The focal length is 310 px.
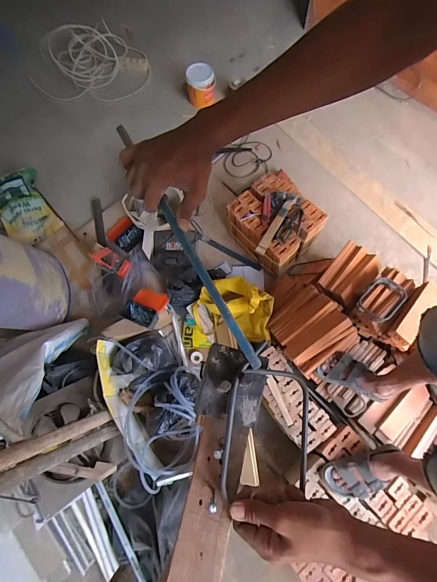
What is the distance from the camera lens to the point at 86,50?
184.1 centimetres

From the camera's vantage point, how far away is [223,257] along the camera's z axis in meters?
1.48

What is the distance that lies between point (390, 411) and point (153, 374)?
85.3cm

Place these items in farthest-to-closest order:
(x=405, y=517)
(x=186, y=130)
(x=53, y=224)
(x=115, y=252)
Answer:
(x=53, y=224) > (x=115, y=252) > (x=405, y=517) > (x=186, y=130)

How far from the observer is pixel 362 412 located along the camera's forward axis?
3.530 feet

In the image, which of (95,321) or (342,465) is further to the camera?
(95,321)

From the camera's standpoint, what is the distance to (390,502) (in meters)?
0.96

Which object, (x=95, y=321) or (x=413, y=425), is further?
(x=95, y=321)

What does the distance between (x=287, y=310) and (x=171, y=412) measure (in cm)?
56.2

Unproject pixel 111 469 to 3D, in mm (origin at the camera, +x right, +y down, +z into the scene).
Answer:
(-382, 637, 1106)

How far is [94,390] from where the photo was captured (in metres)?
1.27

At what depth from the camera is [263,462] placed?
1.18 m

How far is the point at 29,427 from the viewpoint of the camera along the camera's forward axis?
3.499 feet

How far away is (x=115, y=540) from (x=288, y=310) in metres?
1.03

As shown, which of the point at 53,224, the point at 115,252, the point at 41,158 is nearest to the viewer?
the point at 115,252

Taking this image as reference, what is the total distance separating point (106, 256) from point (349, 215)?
1.16 meters

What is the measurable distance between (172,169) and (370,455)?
39.93 inches

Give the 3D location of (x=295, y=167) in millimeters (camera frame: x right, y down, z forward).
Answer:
(389, -626, 1576)

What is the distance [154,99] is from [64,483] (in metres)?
1.79

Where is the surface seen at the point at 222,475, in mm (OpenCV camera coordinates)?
(4, 218, 366)

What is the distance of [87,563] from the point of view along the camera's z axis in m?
1.09

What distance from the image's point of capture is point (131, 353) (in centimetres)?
119.7
